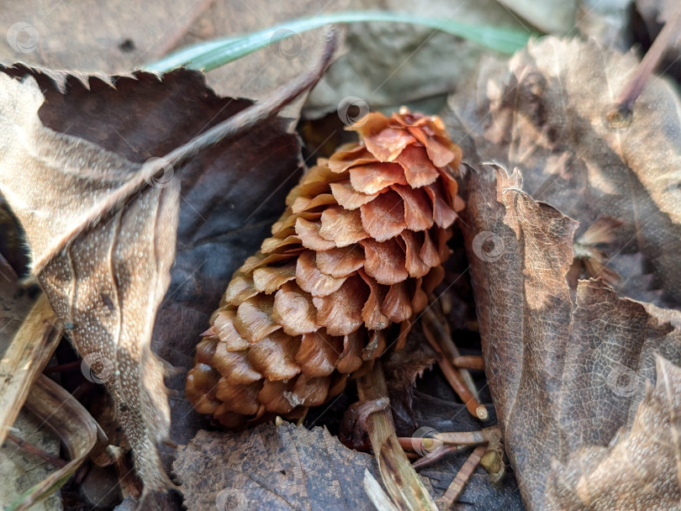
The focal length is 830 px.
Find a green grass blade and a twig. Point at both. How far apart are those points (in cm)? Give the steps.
Green grass blade: at (282, 31), depth ≈ 11.6 cm
Twig: at (451, 369), depth ≈ 10.2 cm
Difference in the image plane ≈ 5.0 cm
Depth difference = 11.6 − 10.2 = 1.4 cm
Straight-line distance = √(difference in the image plane² + depth difference²) = √(5.0² + 1.4²) = 5.2 cm
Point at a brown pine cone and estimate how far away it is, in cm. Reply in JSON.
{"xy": [332, 275], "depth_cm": 9.0}
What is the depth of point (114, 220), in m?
0.09
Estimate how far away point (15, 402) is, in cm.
9.5
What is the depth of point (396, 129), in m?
0.10
